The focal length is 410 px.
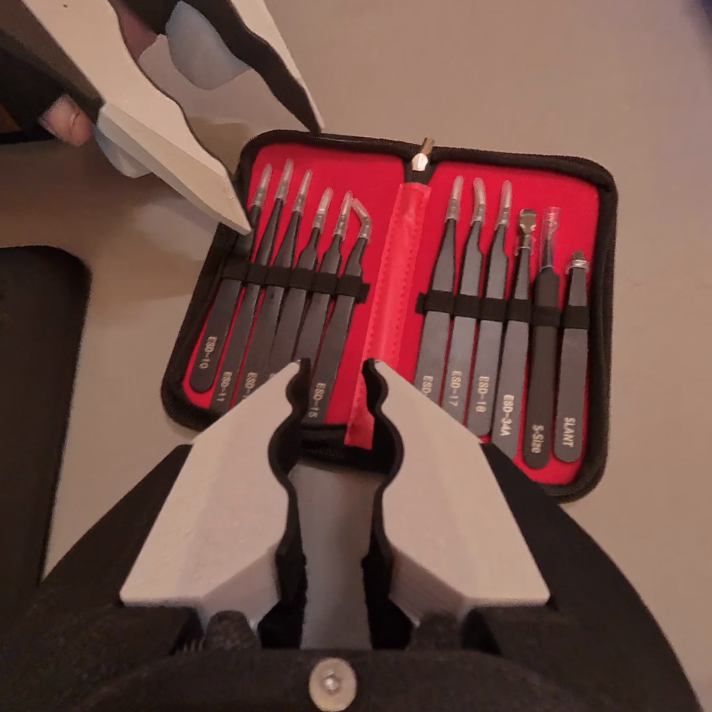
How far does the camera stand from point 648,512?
6.23 inches

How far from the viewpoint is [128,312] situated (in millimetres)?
202

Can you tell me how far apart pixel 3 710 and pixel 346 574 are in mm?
123

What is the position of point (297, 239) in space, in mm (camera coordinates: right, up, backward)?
(-30, 56, -209)

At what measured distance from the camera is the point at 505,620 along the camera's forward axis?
0.187 feet

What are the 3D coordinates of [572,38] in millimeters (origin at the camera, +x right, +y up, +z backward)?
(121, 176, -260)

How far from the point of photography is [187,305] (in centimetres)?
20.2

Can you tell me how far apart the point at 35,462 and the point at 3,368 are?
44mm

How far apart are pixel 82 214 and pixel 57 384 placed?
102 mm

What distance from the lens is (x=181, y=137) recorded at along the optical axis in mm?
165

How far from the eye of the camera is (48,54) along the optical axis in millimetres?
139

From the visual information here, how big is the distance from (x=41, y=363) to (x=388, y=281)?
16.1cm

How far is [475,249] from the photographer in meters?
0.198

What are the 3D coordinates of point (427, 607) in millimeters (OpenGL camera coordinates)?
(12, -43, -65)

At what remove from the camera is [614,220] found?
0.202m

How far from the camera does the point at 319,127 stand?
0.702 ft

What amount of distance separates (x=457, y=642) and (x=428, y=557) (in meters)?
0.014
